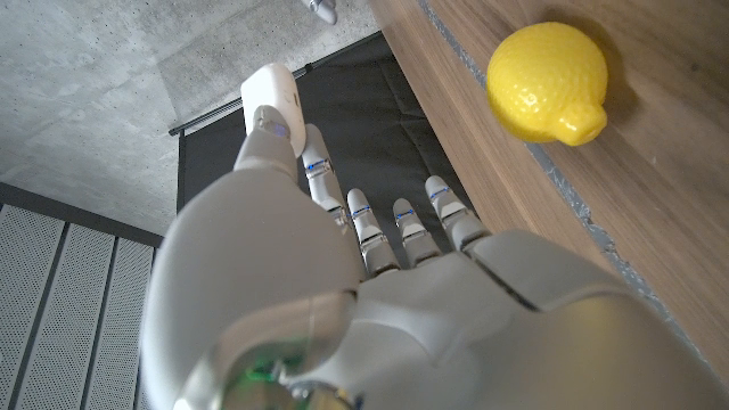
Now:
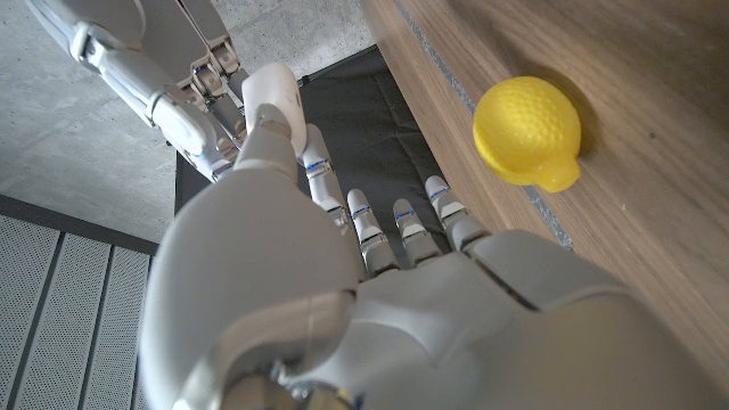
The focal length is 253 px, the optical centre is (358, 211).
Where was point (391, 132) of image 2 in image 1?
[395, 119]
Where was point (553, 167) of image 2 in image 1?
[575, 115]
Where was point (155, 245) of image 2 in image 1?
[159, 237]
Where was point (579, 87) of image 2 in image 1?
[605, 27]
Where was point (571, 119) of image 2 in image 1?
[597, 61]
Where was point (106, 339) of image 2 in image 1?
[110, 330]
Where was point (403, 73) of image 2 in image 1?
[408, 56]
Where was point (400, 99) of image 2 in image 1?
[405, 85]
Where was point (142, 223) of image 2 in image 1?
[146, 215]
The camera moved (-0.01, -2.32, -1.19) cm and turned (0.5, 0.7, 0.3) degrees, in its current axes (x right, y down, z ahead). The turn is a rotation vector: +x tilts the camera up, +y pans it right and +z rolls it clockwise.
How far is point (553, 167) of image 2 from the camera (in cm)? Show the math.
Same point in image 1: (575, 115)
Lens distortion: small, but non-square pixels can throw off triangulation
Depth ≈ 15.1 cm
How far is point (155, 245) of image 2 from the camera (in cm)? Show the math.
Same point in image 1: (159, 237)
Lens distortion: small
Without the rotation = (159, 237) rotated by (-0.5, -0.7, -0.3) degrees = (154, 241)
Parallax in y = 241 − 245 = -4 px, too small to triangulate
Depth ≈ 142.1 cm
